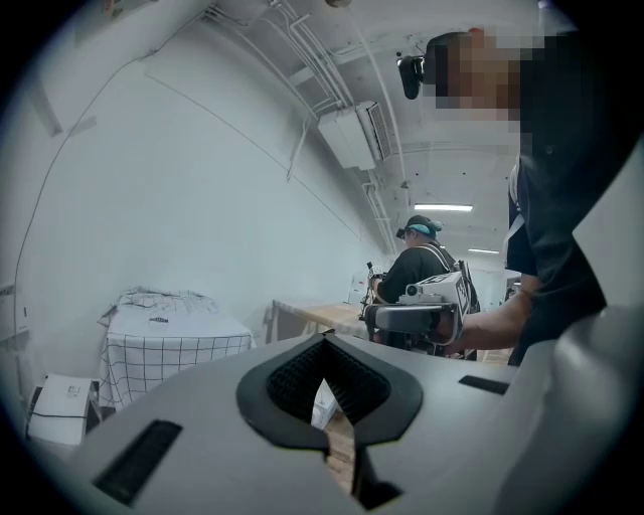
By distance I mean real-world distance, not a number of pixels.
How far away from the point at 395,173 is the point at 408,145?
2.916 feet

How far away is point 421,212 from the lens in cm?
396.4

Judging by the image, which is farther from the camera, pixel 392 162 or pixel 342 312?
pixel 392 162

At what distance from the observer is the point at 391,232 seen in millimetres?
4120

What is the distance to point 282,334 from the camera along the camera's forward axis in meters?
1.461

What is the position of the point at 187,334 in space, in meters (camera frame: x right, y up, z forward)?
(-0.545, -0.313, 0.458)

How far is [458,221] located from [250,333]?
5.776m

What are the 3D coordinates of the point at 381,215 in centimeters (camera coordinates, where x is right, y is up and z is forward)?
(141.8, 98.9, 333.6)

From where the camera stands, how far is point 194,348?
0.459m

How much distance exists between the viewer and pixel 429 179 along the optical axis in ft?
8.532

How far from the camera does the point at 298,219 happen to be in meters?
1.754

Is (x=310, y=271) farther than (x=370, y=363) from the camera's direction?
Yes

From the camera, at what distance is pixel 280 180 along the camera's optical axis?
1454mm

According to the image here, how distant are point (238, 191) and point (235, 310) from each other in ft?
3.382

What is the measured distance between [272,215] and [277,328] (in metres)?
1.136

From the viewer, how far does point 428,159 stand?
2140 millimetres

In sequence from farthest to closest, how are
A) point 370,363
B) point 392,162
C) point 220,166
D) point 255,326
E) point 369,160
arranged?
point 392,162 > point 369,160 > point 255,326 > point 220,166 > point 370,363

